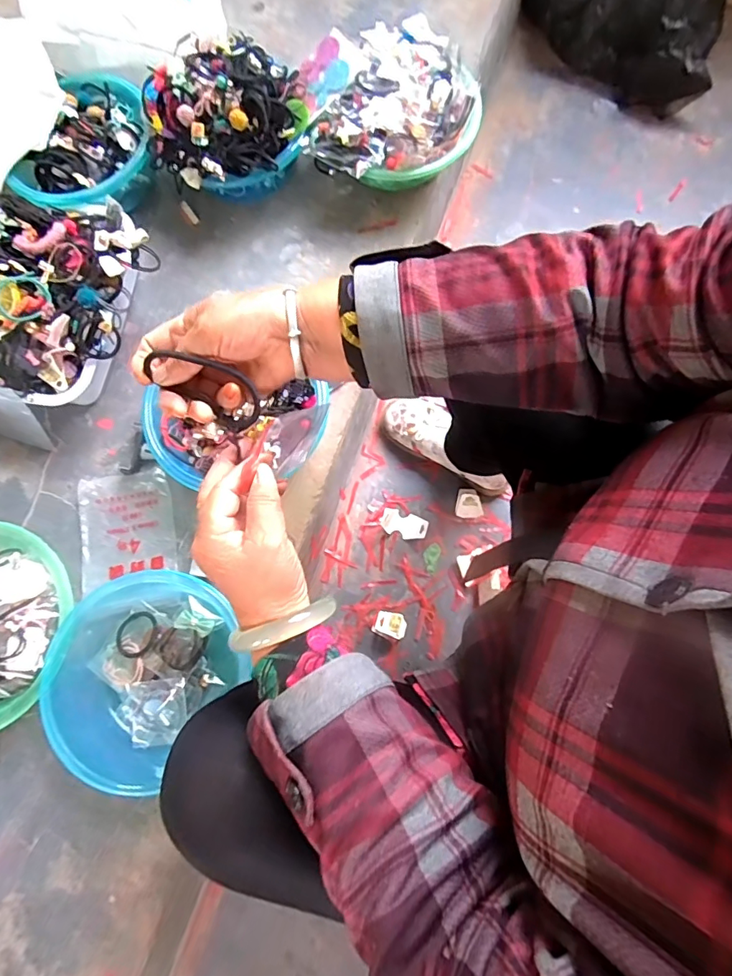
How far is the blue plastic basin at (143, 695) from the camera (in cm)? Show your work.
Opposite edges: (209, 584), (64, 768)
Actual size ≈ 27.0 cm
Size in the image = sqrt((209 - 64)^2 + (768 - 584)^2) = 234 px
Focal length ≈ 480 px
Distance from the camera = focal length * actual size / size in the image = 480 * 27.0 / 234 = 55.4 cm
